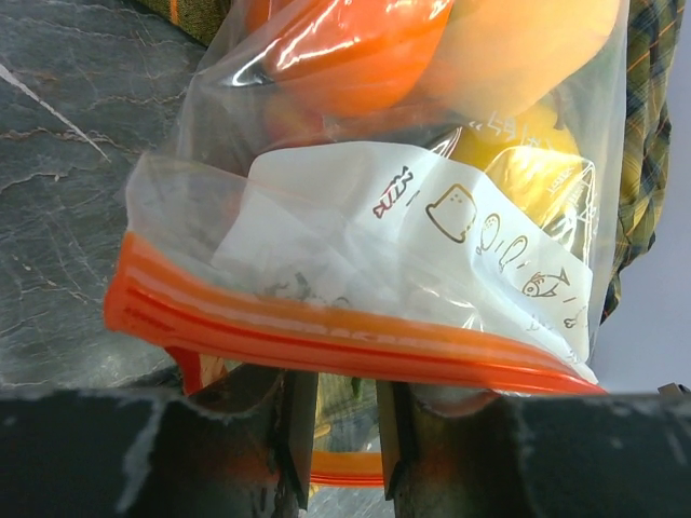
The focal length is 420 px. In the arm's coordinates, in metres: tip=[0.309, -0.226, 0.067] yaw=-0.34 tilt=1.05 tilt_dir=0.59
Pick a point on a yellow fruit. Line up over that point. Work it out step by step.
Yellow fruit: at (526, 151)
Spot straight below the gripper: (345, 312)
Error right in the picture ≈ 0.027 m
Error up in the picture ≈ 0.054 m
Picture right, in the arm's axes = (cos(yaw), sin(yaw)) = (cos(-0.34), sin(-0.34)) = (0.943, -0.333)
Picture up, in the arm's axes = (-sin(yaw), cos(yaw)) = (0.333, 0.943)
Move = error right · picture right + error up · picture up = 0.027 · (0.943, -0.333) + 0.054 · (0.333, 0.943) = (0.043, 0.042) m
Goal = tip + move = (0.309, -0.226) + (0.043, 0.042) = (0.352, -0.184) m
Distance to move = √(0.043² + 0.042²) = 0.060 m
Lined up before moving (within 0.02 m)? 0.060 ≥ 0.02, so no
